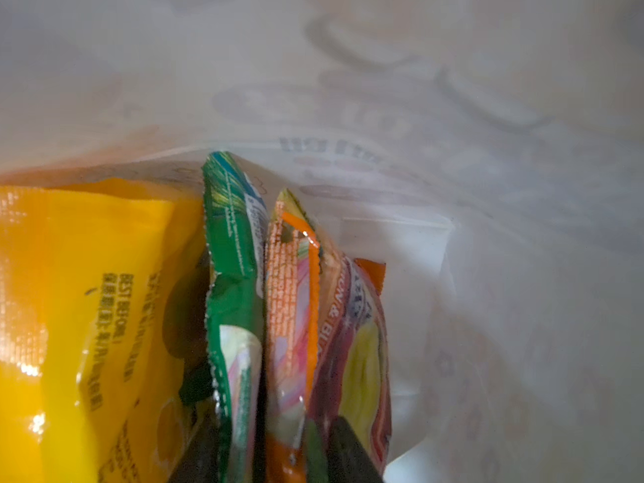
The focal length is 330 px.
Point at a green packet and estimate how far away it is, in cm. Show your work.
Position in the image: (234, 208)
Endpoints: (207, 348), (261, 347)
Span in pixels = √((261 - 207)² + (348 - 347)²) = 54 px
Actual span ≈ 1.4 cm
Distance from the camera = focal length · actual span / span in pixels = 330 · 1.4 / 54 = 8.6 cm
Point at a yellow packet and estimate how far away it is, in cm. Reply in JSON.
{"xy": [91, 268], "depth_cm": 9.0}
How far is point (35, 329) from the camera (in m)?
0.087
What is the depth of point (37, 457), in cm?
8.8
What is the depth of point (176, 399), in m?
0.118
